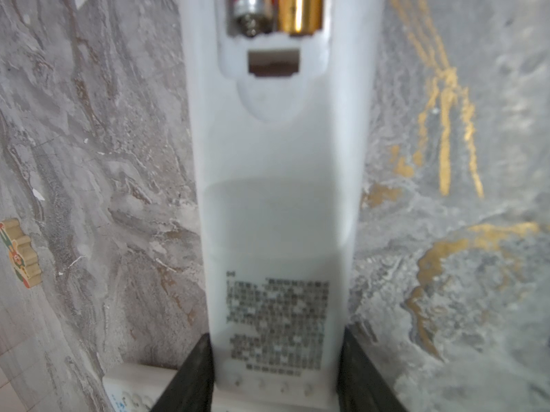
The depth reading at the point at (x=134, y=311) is 16 centimeters.
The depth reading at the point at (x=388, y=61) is 7 centimeters.
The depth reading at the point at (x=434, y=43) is 6 centimeters.
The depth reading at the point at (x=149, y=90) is 10 centimeters.
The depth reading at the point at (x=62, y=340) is 23 centimeters.
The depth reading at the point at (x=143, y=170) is 11 centimeters.
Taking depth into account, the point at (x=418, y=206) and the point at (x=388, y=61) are 4 centimeters apart.
